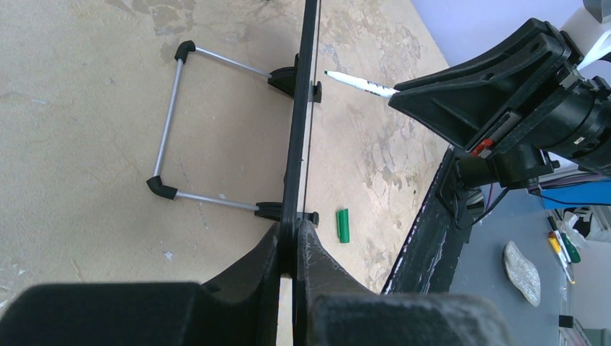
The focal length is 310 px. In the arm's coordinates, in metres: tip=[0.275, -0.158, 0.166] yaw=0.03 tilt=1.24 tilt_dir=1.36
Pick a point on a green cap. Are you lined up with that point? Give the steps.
Green cap: pixel (342, 214)
Going straight down, the gripper lands at: (197, 253)
Gap right in the picture ≈ 0.170 m
Gap up in the picture ≈ 0.056 m
Picture right, in the arm's axes = (cos(yaw), sin(yaw)) = (cos(0.03), sin(0.03)) = (1.000, 0.030)
Picture up, in the arm's axes = (-sin(yaw), cos(yaw)) = (-0.030, 1.000)
Move = gap right · picture right + gap up · picture up = 0.170 · (1.000, 0.030) + 0.056 · (-0.030, 1.000) = (0.168, 0.061) m
Goal = tip + move = (0.275, -0.158) + (0.168, 0.061) = (0.443, -0.097) m
Length of the move = √(0.168² + 0.061²) = 0.179 m
Lined up (within 0.02 m)? 0.179 ≥ 0.02, so no
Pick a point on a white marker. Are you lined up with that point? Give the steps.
White marker: pixel (365, 86)
Going straight down, the gripper lands at: (197, 253)
Gap right in the picture ≈ 0.102 m
Gap up in the picture ≈ 0.148 m
Picture right, in the arm's axes = (cos(yaw), sin(yaw)) = (cos(0.03), sin(0.03)) = (1.000, 0.030)
Picture up, in the arm's axes = (-sin(yaw), cos(yaw)) = (-0.030, 1.000)
Move = gap right · picture right + gap up · picture up = 0.102 · (1.000, 0.030) + 0.148 · (-0.030, 1.000) = (0.098, 0.151) m
Goal = tip + move = (0.275, -0.158) + (0.098, 0.151) = (0.373, -0.007) m
Length of the move = √(0.098² + 0.151²) = 0.180 m
Lined up (within 0.02 m)? 0.180 ≥ 0.02, so no
